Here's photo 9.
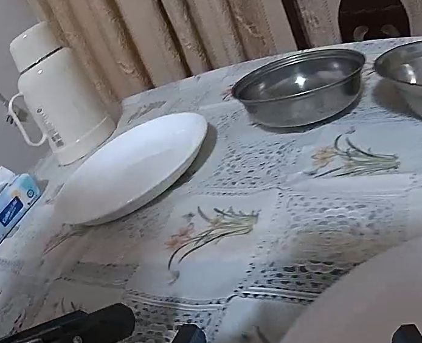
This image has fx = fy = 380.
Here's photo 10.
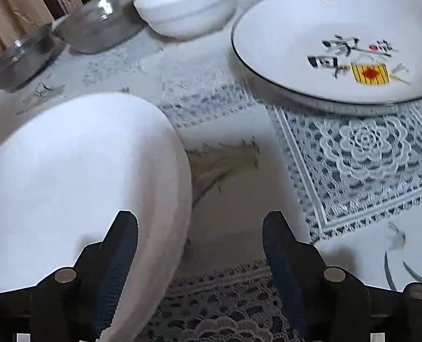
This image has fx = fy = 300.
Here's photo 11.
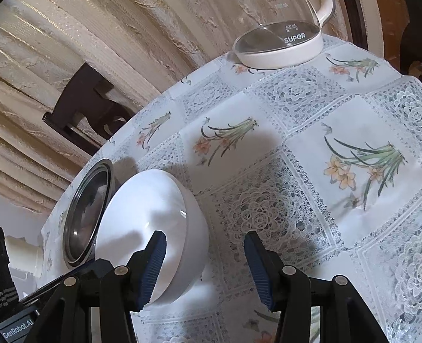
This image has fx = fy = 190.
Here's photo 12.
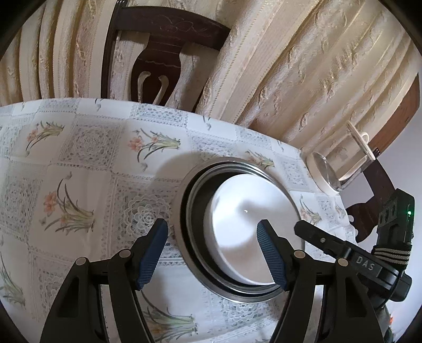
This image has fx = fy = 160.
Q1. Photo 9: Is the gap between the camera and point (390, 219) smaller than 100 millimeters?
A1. no

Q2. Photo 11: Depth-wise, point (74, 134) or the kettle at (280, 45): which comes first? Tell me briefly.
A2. The kettle at (280, 45), by the look of it.

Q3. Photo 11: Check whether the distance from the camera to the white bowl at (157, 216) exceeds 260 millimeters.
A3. no

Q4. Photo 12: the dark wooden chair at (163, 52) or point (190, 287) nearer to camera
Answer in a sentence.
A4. Point (190, 287) is closer to the camera.

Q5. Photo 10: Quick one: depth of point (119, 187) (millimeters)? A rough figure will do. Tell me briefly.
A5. 179 millimeters.

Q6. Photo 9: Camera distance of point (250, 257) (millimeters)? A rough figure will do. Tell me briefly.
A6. Depth: 251 millimeters.

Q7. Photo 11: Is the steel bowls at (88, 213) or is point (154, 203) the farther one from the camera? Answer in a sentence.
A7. The steel bowls at (88, 213) are more distant.

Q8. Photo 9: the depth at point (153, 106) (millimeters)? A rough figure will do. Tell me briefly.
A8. 675 millimeters from the camera.

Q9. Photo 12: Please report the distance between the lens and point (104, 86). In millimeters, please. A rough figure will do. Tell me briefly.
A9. Depth: 394 millimeters.

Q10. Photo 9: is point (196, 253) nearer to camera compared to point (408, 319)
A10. no

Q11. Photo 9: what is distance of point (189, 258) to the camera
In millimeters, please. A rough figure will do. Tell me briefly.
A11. Somewhere near 280 millimeters.

